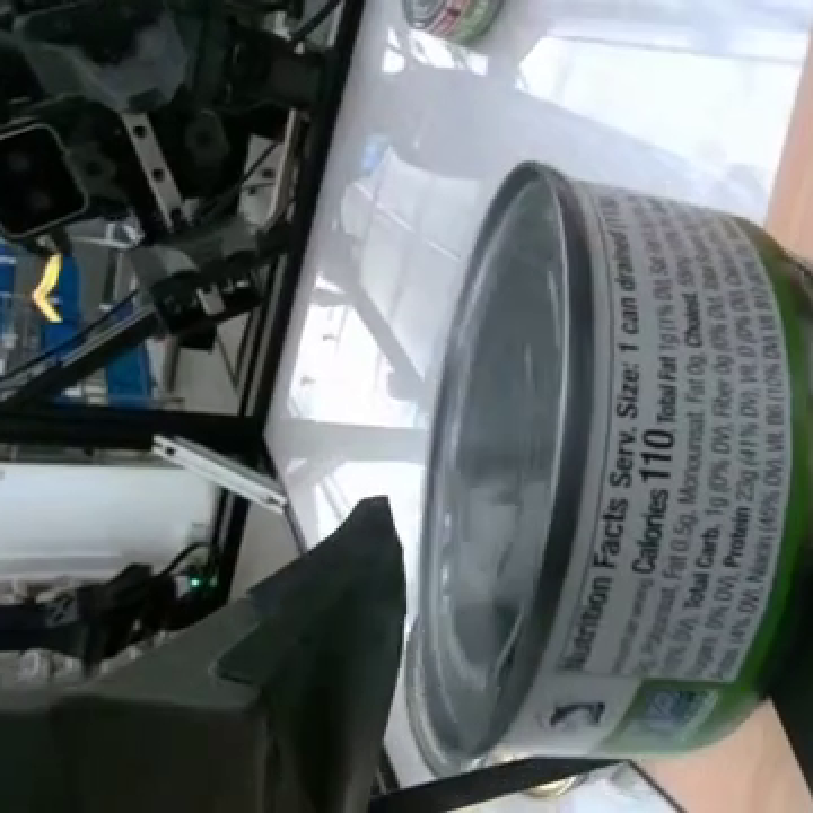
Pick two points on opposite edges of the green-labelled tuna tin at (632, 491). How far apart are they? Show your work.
Real size: about 7.4 cm
Endpoints: (602, 755), (665, 201)
Size in the image = sqrt((665 - 602)^2 + (755 - 201)^2) = 558 px
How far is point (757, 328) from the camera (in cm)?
9.0
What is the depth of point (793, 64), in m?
0.250
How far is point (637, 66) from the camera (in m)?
0.319
